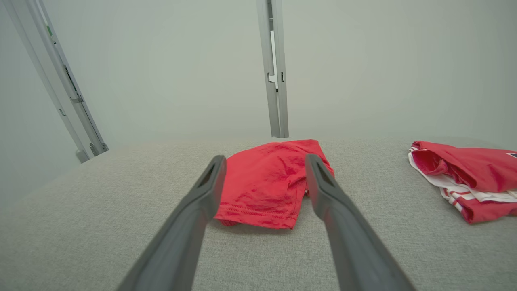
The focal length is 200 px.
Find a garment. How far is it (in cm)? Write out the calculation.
Location: (266, 184)
Edge pixels: (272, 228), (277, 142)
Size in pixels = √((277 - 272)² + (228 - 142)²) = 86 px
Actual size ≈ 12.4 cm
Depth = focal length × actual size / size in pixels = 200 × 12.4 / 86 = 28.8 cm
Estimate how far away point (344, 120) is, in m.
0.76
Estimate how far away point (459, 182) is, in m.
0.27
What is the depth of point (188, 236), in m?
0.07
